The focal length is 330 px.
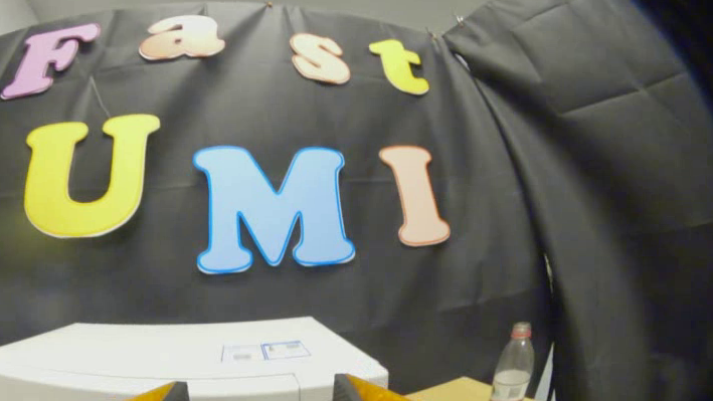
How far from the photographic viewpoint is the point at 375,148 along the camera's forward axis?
0.90 m

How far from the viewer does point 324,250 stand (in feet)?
2.33

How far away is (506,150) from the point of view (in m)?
1.05

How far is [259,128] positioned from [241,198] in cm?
22.4

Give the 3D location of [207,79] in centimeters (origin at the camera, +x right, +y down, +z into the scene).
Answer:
(-37.4, -39.0, 75.7)

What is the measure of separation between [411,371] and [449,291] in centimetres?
24.9

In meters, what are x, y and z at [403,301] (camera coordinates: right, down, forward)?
(0.126, 0.269, 0.748)

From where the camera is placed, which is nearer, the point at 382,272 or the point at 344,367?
the point at 344,367

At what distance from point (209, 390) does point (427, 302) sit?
2.192 ft

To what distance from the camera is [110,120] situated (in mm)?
586

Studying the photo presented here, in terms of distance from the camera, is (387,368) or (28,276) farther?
(387,368)

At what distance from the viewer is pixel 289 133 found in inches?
31.18

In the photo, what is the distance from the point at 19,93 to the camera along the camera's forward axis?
486 mm

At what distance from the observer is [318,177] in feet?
2.53

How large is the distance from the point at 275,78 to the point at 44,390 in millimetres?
933

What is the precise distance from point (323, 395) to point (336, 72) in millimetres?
991

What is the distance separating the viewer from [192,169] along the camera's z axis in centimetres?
64.4

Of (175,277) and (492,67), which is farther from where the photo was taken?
(492,67)

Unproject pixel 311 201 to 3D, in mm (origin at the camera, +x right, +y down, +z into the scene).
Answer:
(-104, 3, 740)

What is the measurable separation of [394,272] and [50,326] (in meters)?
0.81

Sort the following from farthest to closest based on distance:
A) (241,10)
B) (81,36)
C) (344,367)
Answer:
1. (241,10)
2. (81,36)
3. (344,367)

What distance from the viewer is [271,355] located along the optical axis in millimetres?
274

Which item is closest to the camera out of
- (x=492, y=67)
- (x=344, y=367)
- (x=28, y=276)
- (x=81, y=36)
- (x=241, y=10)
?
(x=344, y=367)
